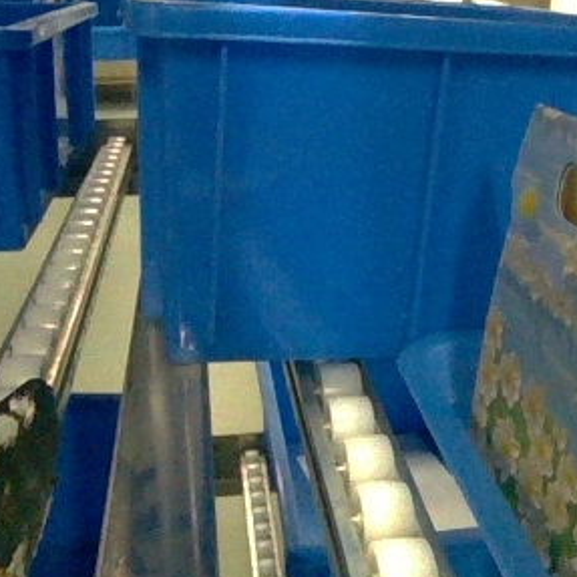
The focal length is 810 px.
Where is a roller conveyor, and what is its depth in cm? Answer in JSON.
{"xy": [380, 527], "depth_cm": 32.4}
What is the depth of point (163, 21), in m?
0.34
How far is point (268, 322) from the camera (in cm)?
40.0
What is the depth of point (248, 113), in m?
0.36
